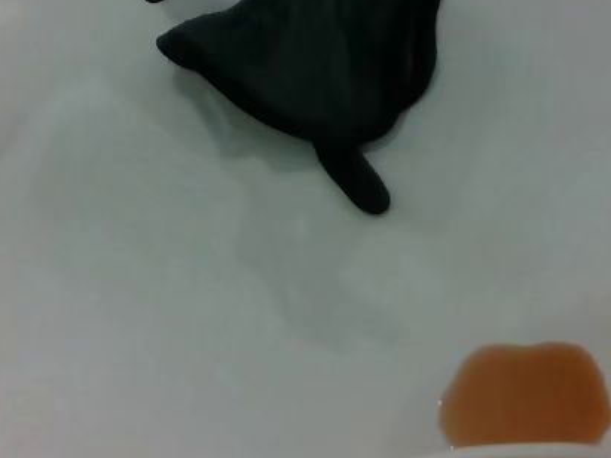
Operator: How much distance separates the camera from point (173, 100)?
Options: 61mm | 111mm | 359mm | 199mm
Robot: 359mm
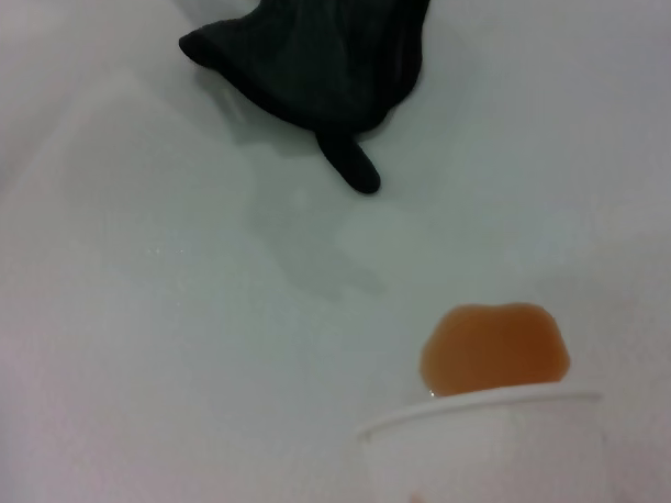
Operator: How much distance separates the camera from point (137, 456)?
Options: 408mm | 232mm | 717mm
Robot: 232mm
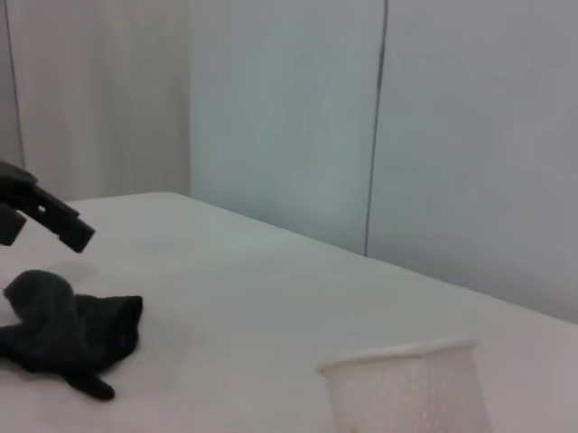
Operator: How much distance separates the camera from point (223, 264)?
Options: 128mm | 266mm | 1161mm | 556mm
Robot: 556mm
